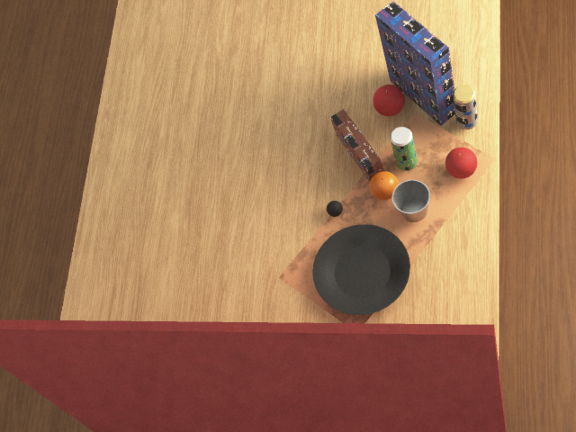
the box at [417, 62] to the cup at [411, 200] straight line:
0.34 meters
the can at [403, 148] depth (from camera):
2.59 meters
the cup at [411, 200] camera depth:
2.65 meters
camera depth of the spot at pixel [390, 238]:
2.61 meters
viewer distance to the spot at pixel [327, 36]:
2.92 meters
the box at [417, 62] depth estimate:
2.55 meters
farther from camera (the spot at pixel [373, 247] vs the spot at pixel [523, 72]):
the spot at pixel [523, 72]
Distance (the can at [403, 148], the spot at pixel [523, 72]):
1.17 meters
